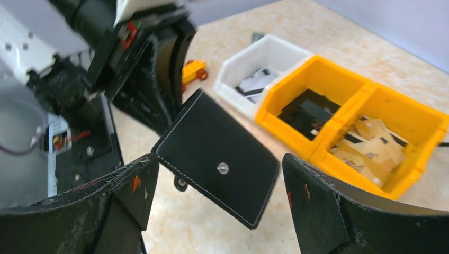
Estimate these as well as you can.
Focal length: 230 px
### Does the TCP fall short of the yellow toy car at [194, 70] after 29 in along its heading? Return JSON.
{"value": false}

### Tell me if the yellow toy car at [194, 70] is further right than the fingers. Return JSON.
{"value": false}

